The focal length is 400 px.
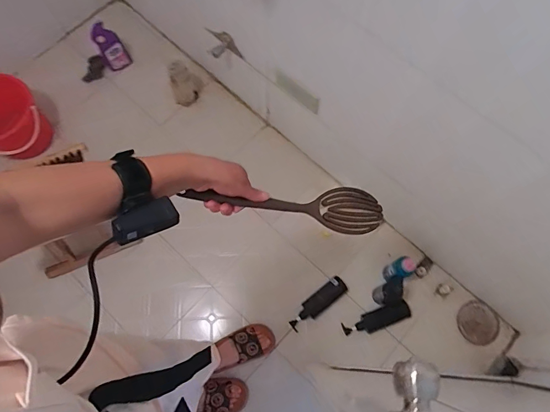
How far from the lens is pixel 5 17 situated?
1.34 metres

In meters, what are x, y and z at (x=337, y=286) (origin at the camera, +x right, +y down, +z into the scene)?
(0.211, 0.273, 1.335)

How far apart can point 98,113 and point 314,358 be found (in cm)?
117.4

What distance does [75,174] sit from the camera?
16.42 inches

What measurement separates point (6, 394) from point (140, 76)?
1.39m

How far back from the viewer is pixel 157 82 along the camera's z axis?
4.729 feet

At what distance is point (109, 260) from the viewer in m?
1.34

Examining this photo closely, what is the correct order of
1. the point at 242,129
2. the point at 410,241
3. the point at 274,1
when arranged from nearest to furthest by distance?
1. the point at 274,1
2. the point at 410,241
3. the point at 242,129

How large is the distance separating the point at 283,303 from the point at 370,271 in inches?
12.43

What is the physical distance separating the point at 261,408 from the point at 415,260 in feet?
2.34

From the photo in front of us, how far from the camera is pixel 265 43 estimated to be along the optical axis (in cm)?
127.4

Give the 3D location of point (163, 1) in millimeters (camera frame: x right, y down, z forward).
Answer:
(-398, -730, 1440)

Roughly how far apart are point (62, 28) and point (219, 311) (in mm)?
1143

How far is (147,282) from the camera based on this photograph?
4.465ft

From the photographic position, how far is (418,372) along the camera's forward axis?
433 millimetres

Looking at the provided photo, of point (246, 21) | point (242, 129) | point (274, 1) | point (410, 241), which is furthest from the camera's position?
point (242, 129)

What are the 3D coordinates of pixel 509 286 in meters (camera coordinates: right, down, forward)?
(0.758, 0.259, 1.258)

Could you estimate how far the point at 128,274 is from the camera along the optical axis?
1351mm

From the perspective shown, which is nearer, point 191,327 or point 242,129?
point 191,327

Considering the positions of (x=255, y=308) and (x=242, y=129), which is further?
(x=242, y=129)

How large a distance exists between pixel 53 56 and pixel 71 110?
19.5 centimetres

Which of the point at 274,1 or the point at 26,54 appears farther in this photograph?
the point at 26,54

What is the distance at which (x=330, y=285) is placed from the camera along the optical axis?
1.34m
